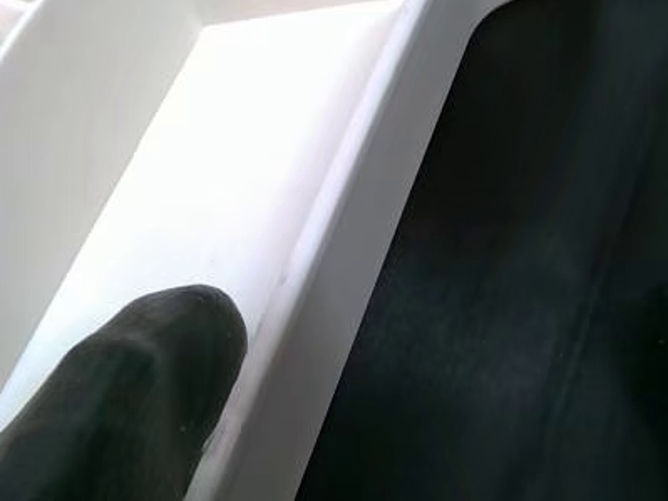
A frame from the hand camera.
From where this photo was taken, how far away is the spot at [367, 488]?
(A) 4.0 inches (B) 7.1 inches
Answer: A
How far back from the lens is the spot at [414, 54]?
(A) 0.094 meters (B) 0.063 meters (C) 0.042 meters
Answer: A
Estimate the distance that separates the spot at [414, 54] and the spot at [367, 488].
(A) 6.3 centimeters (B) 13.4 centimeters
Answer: A
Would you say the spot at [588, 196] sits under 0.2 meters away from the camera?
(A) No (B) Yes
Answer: B
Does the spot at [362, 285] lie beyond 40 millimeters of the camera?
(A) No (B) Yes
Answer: B
